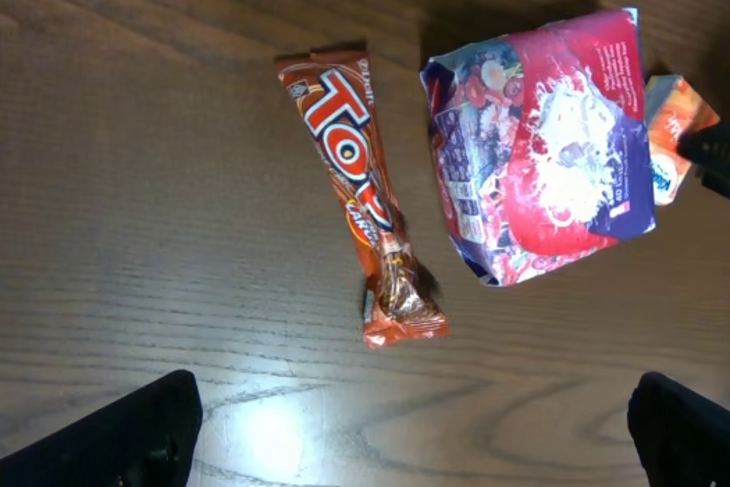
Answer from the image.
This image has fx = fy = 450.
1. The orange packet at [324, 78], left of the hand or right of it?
Left
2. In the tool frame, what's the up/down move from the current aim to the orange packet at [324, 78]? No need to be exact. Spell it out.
Up: four centimetres
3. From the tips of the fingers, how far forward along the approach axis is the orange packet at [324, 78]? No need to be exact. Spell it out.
Eighteen centimetres
